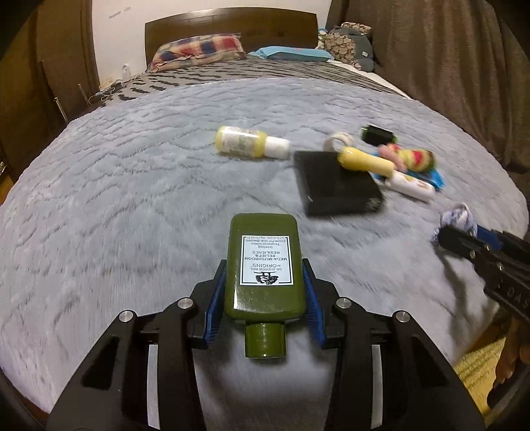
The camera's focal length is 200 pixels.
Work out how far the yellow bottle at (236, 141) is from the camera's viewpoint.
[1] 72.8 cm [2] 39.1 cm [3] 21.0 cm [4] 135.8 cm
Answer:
3
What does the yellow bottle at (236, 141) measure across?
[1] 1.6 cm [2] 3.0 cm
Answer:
2
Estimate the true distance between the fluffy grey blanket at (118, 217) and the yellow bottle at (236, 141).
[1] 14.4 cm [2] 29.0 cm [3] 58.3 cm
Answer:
1
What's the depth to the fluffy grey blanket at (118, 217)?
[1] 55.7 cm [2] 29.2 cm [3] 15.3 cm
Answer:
3
